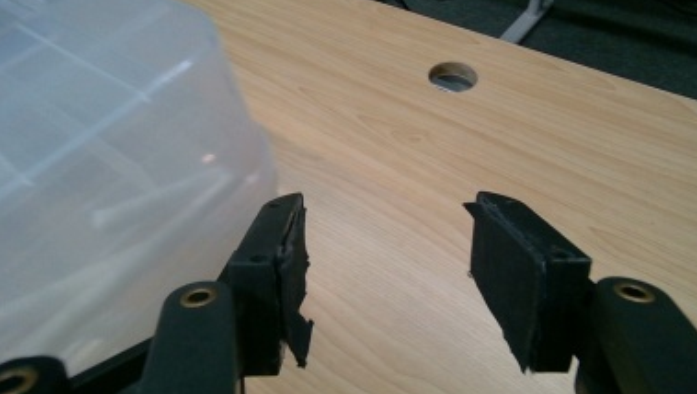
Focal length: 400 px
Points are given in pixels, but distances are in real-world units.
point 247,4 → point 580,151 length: 43.5 centimetres.
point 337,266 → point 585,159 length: 22.8 centimetres.
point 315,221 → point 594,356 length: 25.7 centimetres.
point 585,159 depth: 33.2 centimetres.
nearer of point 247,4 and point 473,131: Point 473,131.
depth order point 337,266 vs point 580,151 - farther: Point 580,151.
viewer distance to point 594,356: 6.7 centimetres.
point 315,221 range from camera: 31.4 centimetres.
